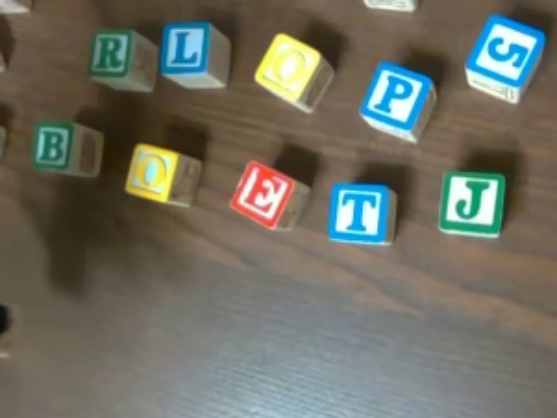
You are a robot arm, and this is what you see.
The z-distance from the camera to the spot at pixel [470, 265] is 31.9 centimetres.
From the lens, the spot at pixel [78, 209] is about 41.2 centimetres away.
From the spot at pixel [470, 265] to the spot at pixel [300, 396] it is 12.4 centimetres.
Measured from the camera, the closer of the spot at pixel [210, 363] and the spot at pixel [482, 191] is the spot at pixel [482, 191].
